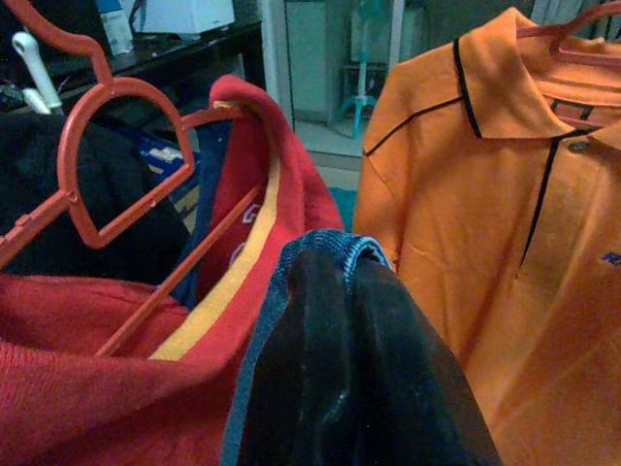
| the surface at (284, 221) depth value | 250 mm |
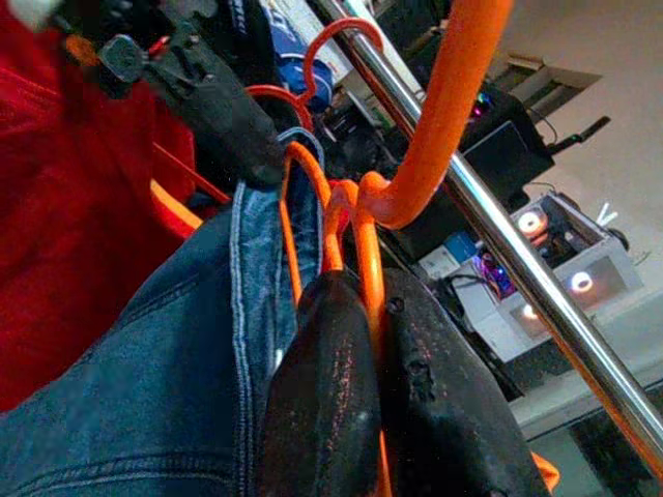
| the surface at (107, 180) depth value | 331 mm |
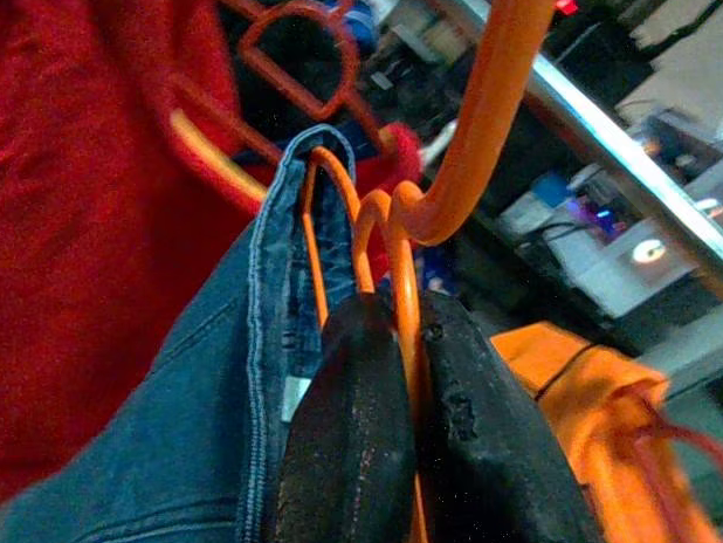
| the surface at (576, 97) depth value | 253 mm |
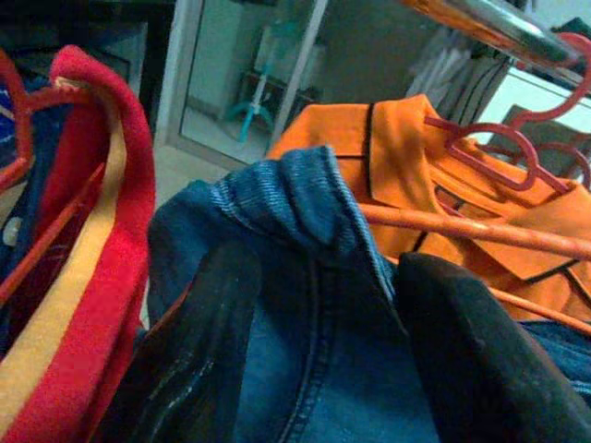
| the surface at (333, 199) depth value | 89 mm |
